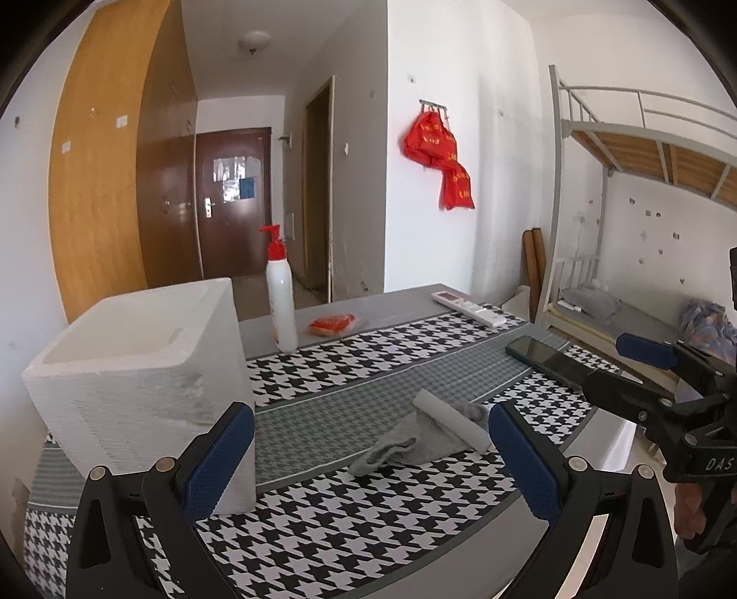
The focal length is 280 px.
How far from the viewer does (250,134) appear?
286.6 cm

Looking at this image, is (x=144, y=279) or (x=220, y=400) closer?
(x=220, y=400)

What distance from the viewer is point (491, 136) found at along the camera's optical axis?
152.3 cm

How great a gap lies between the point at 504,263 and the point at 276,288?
2.073m

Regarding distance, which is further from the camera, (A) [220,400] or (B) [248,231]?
(B) [248,231]

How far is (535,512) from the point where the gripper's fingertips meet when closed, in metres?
0.089

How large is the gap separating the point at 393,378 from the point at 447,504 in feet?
0.653

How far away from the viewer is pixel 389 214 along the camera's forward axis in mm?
1429

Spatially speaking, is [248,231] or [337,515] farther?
[248,231]

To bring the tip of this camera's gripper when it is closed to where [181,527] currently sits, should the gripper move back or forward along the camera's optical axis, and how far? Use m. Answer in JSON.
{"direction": "back", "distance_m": 0.090}

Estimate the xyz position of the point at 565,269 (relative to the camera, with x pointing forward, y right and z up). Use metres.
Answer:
(1.411, 1.187, 0.310)

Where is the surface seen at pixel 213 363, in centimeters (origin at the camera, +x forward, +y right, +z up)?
(17.2, -10.8, -3.0)

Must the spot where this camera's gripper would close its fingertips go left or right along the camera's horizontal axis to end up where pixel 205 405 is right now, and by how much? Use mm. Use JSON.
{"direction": "left", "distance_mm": 99}

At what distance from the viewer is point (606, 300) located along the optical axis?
50.55 inches

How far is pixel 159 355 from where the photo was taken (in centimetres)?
12.7

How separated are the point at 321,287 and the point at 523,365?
2.685 metres

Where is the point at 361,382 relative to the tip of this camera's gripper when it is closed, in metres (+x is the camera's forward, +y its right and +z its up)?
(0.246, -0.012, -0.048)

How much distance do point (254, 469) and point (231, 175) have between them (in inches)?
149.48

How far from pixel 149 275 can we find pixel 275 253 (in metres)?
1.222

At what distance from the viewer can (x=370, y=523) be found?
0.192 metres

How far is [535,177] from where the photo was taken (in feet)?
6.146

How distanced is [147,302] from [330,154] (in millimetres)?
2066

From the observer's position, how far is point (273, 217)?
11.453 feet

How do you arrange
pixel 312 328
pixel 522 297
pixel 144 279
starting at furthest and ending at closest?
pixel 522 297, pixel 144 279, pixel 312 328

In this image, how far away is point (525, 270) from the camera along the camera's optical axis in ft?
7.231

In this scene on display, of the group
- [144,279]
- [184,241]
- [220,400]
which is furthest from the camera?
[184,241]

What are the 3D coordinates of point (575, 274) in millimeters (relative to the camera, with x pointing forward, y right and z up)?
(1505, 1356, 304)
